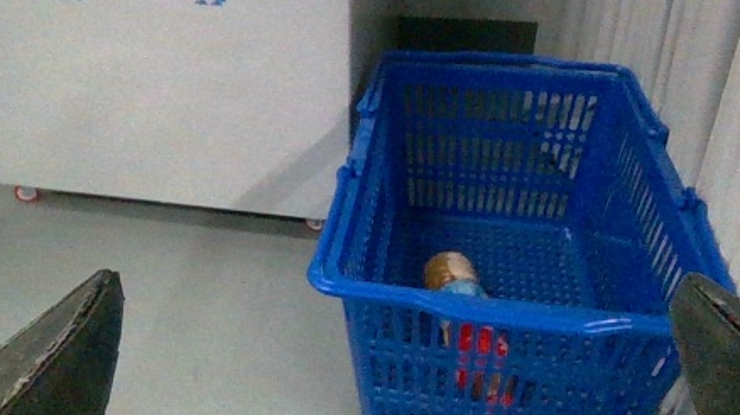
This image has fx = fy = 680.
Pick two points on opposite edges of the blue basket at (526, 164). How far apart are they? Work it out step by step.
True size ≈ 31.4 cm
Opposite edges: (327, 224), (732, 286)
Size in the image = √((732 − 327)² + (286 − 224)²) = 410 px
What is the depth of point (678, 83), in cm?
65.2
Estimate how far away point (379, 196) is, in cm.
74.9
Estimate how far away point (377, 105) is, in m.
0.716
